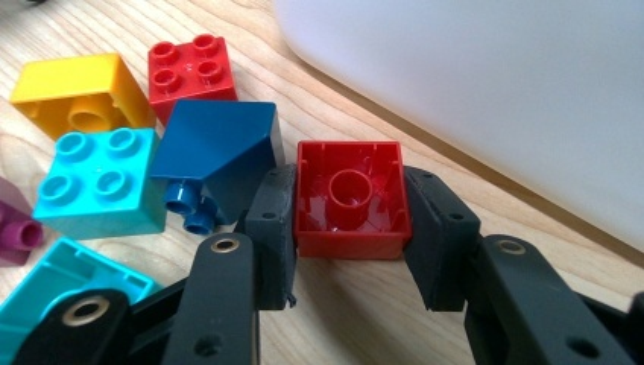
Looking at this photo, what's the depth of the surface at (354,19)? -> It's roughly 10.7 centimeters from the lens.
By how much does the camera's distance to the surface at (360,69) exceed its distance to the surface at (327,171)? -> The surface at (360,69) is farther by 2.1 centimeters.
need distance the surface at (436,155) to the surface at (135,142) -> 10.7 centimeters or so.
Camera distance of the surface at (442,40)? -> 9.1 centimeters, roughly.
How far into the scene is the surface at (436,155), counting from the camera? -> Roughly 12.8 centimeters.
